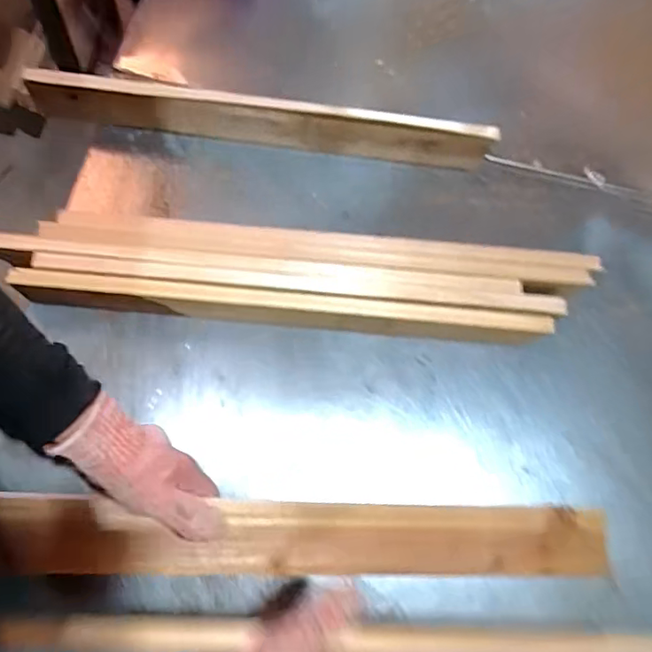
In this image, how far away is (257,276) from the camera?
1.655 feet

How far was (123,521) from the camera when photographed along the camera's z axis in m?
0.417

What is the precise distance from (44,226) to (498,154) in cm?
47.8

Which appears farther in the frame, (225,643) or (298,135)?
(298,135)

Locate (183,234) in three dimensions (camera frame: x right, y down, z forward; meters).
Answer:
(-0.133, -0.085, 0.505)

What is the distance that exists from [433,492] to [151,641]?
288 mm

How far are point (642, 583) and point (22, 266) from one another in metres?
0.635

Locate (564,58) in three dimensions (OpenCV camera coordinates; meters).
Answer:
(0.287, -0.326, 0.727)

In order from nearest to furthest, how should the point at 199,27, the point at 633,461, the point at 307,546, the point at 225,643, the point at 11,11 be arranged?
the point at 225,643 < the point at 307,546 < the point at 633,461 < the point at 199,27 < the point at 11,11

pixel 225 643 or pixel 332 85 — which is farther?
pixel 332 85

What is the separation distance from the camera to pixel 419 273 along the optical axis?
52.8 centimetres

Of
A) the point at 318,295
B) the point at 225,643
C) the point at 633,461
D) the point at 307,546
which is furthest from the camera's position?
the point at 633,461

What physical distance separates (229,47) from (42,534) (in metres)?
0.552

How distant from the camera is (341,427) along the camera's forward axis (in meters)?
0.547

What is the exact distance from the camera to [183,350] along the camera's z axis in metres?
0.532

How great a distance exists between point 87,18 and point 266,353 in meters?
1.258

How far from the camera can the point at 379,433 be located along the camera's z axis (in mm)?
546

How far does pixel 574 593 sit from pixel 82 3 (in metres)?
1.587

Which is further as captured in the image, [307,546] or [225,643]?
[307,546]

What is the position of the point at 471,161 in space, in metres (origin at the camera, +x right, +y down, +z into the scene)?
(0.153, -0.176, 0.622)

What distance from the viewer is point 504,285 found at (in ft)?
1.748

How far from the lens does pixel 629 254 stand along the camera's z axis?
2.046ft

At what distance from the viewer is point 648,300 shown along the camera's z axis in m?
0.616
